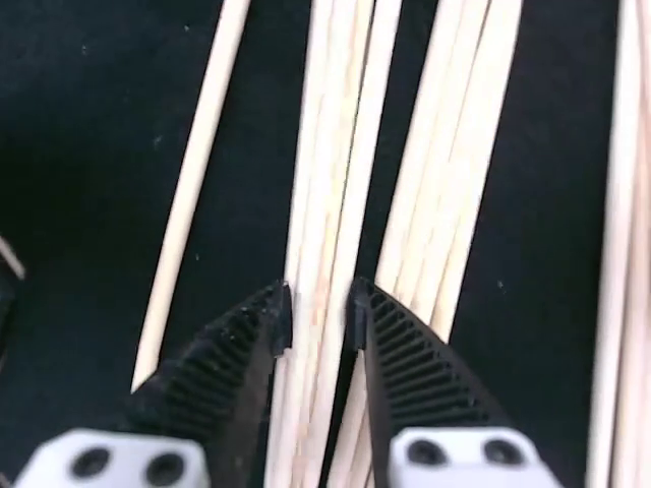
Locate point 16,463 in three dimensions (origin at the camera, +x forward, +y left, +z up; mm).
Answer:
(149, 98, -73)

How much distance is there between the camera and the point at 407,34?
120 mm

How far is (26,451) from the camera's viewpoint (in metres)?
0.148

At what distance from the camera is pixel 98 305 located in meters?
0.137

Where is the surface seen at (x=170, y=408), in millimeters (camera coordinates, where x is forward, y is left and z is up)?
(87, 28, -32)

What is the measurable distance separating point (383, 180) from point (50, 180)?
9.4 centimetres

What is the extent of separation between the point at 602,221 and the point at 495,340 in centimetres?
4.4

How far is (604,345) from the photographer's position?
0.132 meters

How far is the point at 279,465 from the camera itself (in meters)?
0.142

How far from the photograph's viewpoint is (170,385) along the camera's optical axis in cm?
9.1

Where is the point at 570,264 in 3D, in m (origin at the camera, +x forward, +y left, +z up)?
(0.130, -0.070, -0.008)

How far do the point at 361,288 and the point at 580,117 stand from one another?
0.073 m

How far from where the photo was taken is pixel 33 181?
0.430 feet

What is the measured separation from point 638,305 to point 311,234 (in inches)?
3.66

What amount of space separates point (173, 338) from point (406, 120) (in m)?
0.092

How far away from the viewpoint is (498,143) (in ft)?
0.407

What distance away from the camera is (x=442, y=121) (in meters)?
0.124
